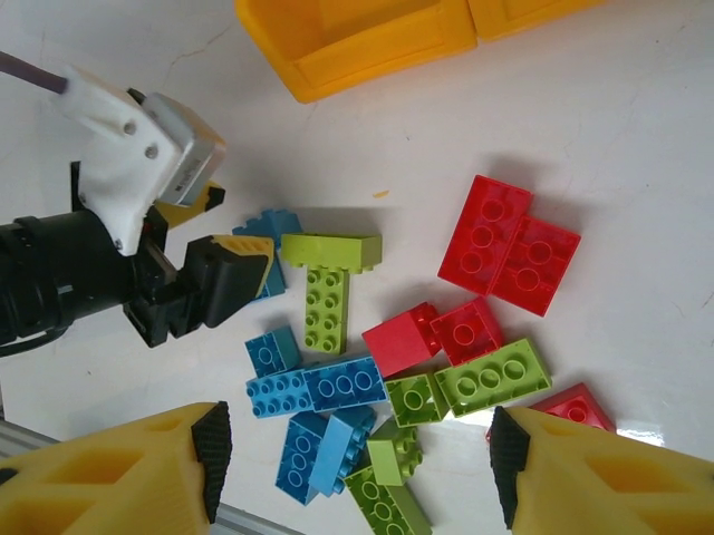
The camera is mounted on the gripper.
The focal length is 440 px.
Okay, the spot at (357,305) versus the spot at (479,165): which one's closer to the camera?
spot at (479,165)
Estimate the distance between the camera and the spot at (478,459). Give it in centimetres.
28.9
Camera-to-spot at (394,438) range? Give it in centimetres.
28.8
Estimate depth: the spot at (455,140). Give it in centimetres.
27.3
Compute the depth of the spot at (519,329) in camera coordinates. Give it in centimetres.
26.7
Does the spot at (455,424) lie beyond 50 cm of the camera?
No.
